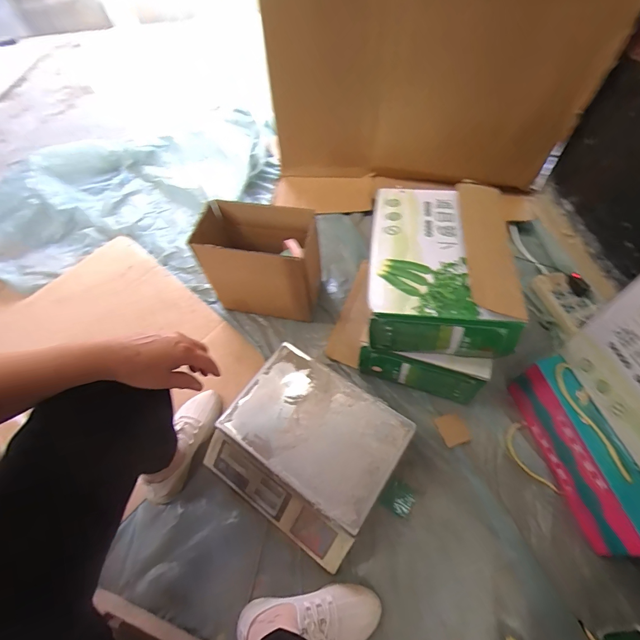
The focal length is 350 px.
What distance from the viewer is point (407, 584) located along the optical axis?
0.641m

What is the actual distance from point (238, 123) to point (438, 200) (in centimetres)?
105.8

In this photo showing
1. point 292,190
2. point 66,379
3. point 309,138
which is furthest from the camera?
point 292,190

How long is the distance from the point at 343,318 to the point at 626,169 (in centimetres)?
79.8

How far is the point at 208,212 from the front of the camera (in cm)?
82.9

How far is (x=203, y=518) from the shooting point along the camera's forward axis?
71.1 cm

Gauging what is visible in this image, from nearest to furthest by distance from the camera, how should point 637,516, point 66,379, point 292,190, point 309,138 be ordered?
point 66,379
point 637,516
point 309,138
point 292,190

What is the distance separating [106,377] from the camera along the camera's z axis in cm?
38.3

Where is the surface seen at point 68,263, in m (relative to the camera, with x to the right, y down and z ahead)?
(-0.807, -0.180, 1.125)

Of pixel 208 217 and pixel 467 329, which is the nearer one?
pixel 467 329

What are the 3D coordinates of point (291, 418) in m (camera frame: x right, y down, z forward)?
(-0.057, 0.198, 0.708)

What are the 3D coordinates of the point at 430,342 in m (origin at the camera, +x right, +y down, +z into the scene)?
(0.202, 0.040, 0.641)

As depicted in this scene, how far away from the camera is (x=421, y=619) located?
614 millimetres

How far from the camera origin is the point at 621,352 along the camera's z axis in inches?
22.97

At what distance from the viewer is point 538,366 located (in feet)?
2.367

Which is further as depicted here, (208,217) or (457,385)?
(208,217)

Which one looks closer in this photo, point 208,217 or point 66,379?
point 66,379

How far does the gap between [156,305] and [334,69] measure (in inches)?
33.22

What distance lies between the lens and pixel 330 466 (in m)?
0.662

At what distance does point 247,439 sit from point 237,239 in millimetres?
495

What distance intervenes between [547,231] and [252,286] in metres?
0.872

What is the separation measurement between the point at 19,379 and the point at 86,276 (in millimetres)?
867

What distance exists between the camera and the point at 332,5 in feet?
2.916
